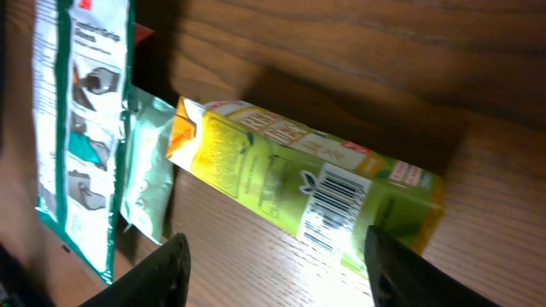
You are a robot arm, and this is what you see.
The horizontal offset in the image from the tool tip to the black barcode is 3 cm to the right.
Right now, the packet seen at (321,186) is 3 cm from the gripper tips.
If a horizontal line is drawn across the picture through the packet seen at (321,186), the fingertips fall below it.
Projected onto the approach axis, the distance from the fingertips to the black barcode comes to 2 cm.
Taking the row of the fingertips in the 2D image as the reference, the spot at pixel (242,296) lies below it.
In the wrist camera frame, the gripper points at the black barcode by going up.
